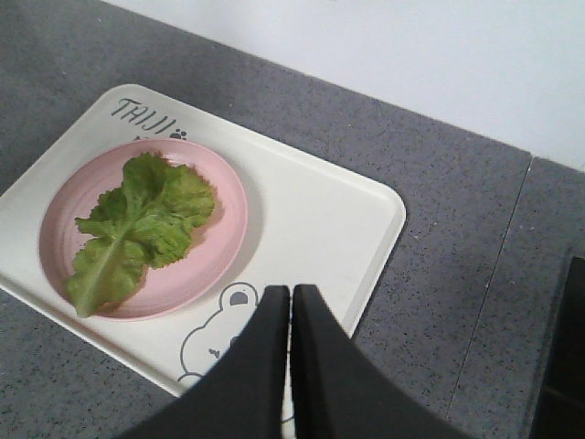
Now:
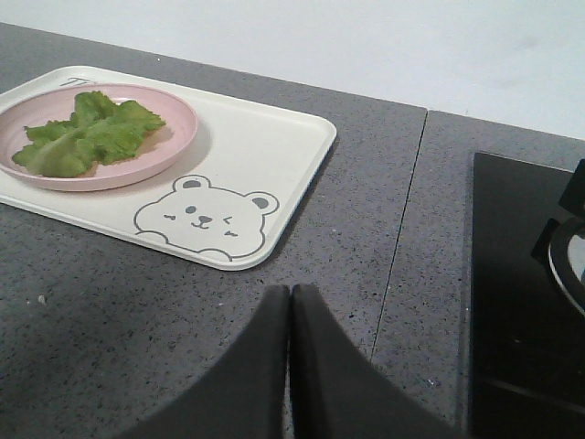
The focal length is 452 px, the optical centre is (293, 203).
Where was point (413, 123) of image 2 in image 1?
[507, 186]
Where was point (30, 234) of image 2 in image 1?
[87, 369]
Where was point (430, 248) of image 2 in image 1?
[482, 423]
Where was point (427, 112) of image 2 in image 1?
[529, 163]
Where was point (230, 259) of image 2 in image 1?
hidden
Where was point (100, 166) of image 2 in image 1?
[149, 270]
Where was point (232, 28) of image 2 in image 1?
[300, 32]
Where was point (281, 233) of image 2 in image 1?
hidden
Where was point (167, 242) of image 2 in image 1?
hidden
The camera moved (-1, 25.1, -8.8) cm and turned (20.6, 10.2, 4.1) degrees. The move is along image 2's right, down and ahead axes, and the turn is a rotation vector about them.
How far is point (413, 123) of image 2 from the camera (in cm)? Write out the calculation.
In image 1: (507, 186)
Lens distortion: small
Without the rotation = (507, 186) rotated by (-20.6, -10.2, -4.1) degrees = (426, 337)
Shift in y = 337 - 123 = 214 px
Pixels from centre = 337 - 203 = 134 px
Depth = (focal length × move down - pixels from centre × move ahead) / shift = (452 × 25.1 - 134 × (-8.8)) / 214 = (11345.2 - (-1179.2)) / 214 = 12524.4 / 214 = 58.5 cm
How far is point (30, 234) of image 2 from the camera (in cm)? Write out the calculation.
In image 1: (87, 369)
Lens distortion: small
Without the rotation = (87, 369) rotated by (-20.6, -10.2, -4.1) degrees = (-70, 659)
Shift in y = 659 - 234 = 425 px
Pixels from centre = 659 - 203 = 456 px
Depth = (focal length × move down - pixels from centre × move ahead) / shift = (452 × 25.1 - 456 × (-8.8)) / 425 = (11345.2 - (-4012.8)) / 425 = 15358 / 425 = 36.1 cm
